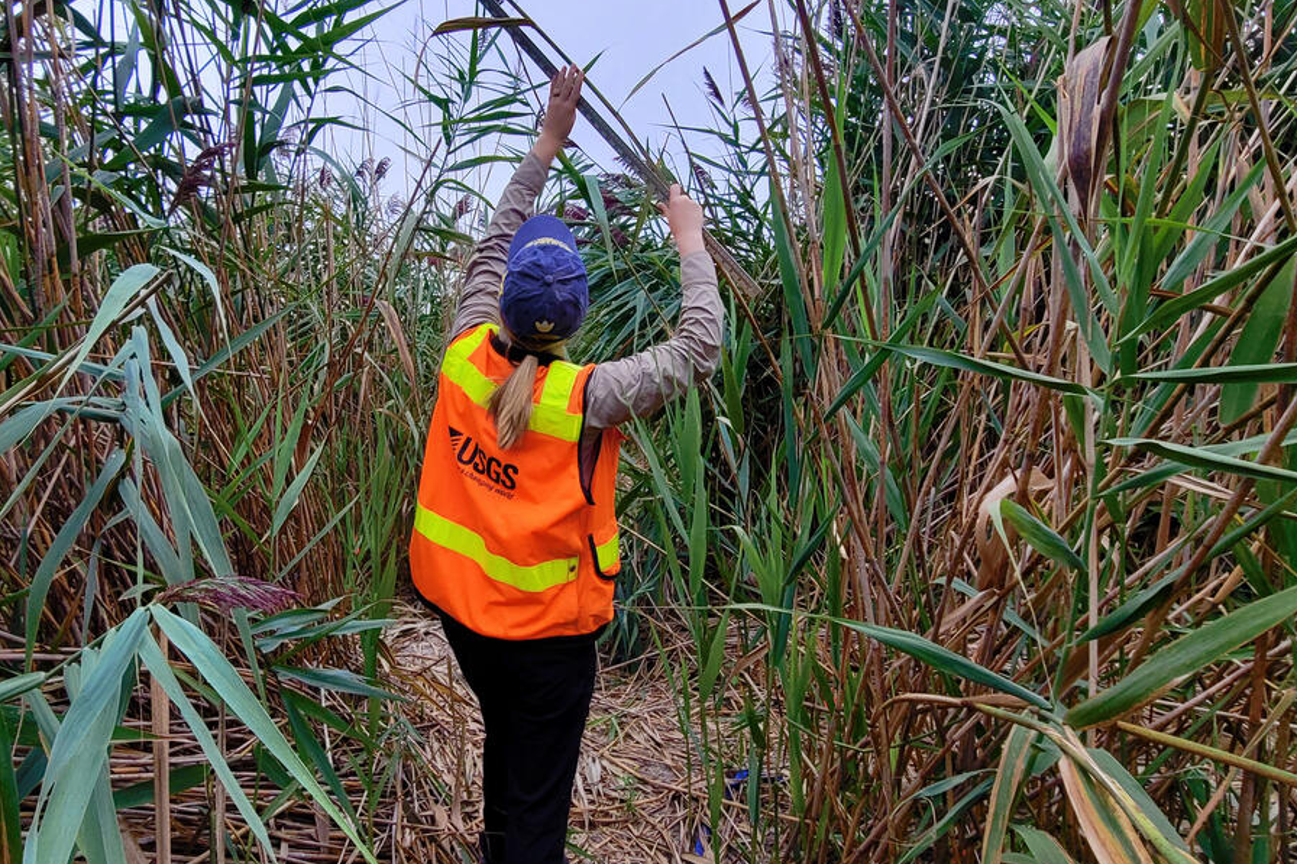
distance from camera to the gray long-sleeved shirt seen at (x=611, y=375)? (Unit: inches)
The range from the camera to the gray long-sleeved shirt seen at (x=611, y=375) is 76.2 inches.
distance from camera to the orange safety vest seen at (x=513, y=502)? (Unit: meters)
The estimated depth of the orange safety vest seen at (x=513, y=502) from the camera is 1.924 meters.
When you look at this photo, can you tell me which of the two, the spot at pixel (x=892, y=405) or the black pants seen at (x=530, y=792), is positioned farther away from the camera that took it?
Comparing how far the spot at pixel (x=892, y=405) and the black pants seen at (x=530, y=792) are from the camera, the farther is the black pants seen at (x=530, y=792).
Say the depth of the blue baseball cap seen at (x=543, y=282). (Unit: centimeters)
In camera coordinates, the blue baseball cap seen at (x=543, y=282) has a depth of 195.2 centimeters.
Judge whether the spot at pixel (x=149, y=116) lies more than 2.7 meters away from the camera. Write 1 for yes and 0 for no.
0
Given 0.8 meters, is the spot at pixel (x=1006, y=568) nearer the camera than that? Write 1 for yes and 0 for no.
0
